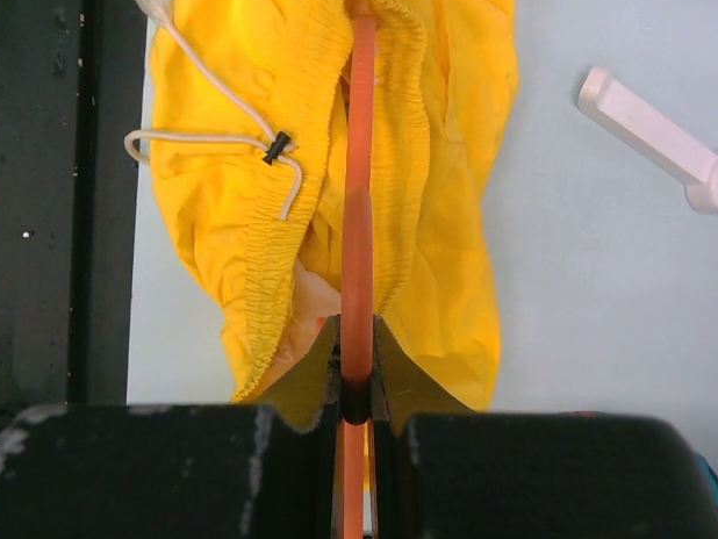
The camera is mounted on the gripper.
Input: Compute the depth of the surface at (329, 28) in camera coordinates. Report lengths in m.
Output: 0.291
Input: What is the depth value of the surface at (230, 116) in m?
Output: 0.310
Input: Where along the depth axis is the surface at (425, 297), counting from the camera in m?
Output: 0.366
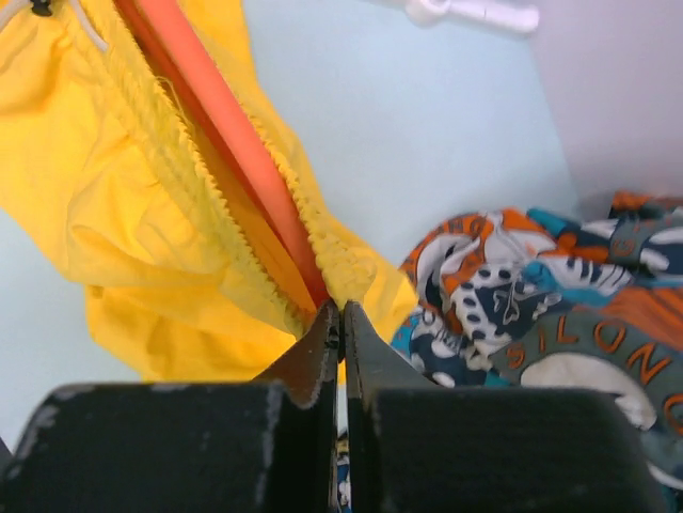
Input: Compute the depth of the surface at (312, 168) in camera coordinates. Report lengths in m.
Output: 0.401
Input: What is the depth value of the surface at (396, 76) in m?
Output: 0.458
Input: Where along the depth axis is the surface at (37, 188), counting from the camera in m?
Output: 0.276
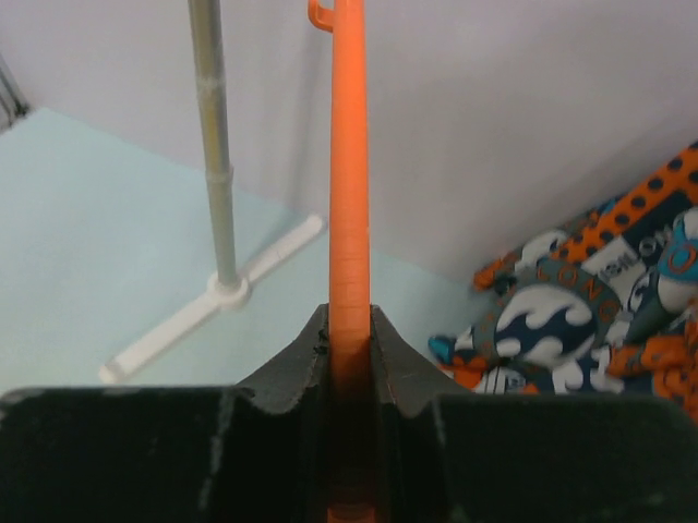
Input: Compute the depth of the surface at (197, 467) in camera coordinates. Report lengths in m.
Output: 0.032
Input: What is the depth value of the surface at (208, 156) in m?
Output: 0.370
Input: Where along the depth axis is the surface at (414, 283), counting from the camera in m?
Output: 0.670
